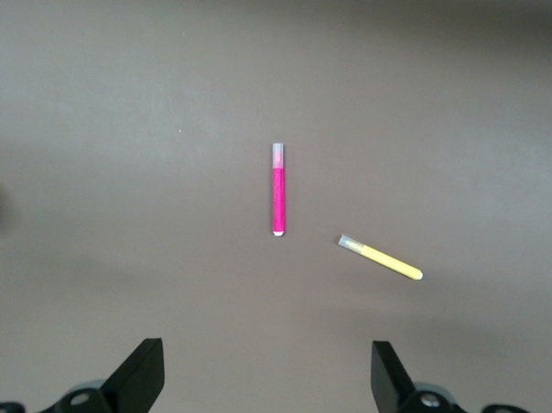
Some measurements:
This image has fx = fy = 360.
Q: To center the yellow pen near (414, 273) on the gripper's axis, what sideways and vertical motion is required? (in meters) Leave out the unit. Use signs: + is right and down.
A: +0.190, +0.060
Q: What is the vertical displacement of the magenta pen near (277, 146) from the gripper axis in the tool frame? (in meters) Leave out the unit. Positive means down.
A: -0.125
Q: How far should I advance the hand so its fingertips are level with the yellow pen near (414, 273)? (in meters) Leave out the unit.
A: 0.352
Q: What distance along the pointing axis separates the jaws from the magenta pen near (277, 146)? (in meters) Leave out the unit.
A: 0.363
